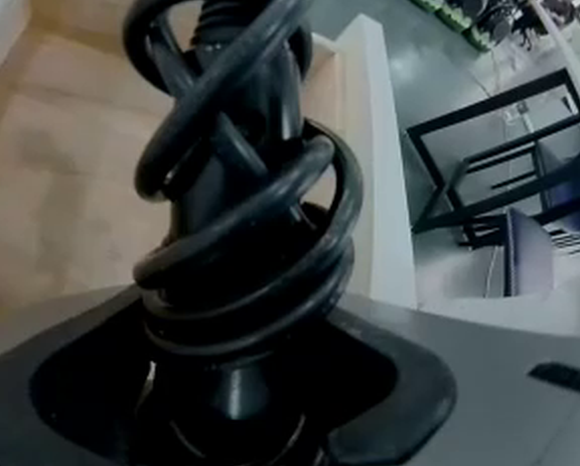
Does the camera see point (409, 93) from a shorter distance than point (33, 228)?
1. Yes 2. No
2

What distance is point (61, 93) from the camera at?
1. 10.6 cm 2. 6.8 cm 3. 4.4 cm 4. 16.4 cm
4

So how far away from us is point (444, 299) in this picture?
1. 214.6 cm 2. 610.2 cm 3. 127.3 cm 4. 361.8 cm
3

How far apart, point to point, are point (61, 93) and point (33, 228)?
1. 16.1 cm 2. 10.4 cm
2

